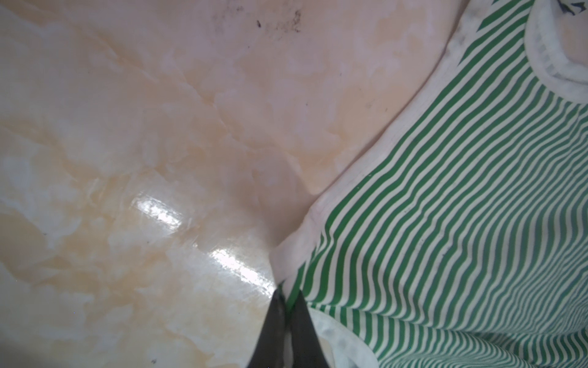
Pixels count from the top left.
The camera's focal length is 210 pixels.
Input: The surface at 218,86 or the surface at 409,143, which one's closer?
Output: the surface at 218,86
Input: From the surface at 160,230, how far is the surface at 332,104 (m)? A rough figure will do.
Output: around 0.12 m
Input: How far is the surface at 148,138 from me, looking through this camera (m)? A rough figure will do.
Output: around 0.11 m
